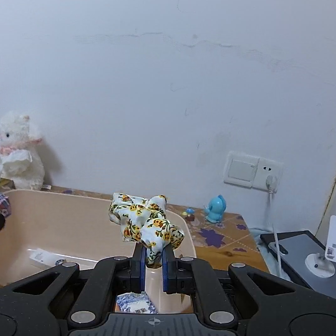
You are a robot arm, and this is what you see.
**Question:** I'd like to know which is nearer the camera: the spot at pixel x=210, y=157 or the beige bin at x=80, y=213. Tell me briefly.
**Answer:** It looks like the beige bin at x=80, y=213 is nearer.

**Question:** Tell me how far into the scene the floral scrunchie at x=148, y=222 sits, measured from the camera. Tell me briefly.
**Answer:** Approximately 0.134 m.

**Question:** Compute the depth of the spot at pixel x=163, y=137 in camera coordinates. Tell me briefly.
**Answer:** It's roughly 0.619 m from the lens.

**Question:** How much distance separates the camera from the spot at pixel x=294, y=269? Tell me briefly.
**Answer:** Its depth is about 0.487 m.

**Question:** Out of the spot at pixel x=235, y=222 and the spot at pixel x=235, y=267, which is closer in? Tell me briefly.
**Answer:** The spot at pixel x=235, y=267 is the nearer one.

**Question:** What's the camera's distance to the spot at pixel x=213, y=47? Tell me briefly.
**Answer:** It's about 0.550 m away.

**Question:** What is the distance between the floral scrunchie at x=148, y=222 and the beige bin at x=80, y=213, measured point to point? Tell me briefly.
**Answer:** Estimated: 0.253 m.

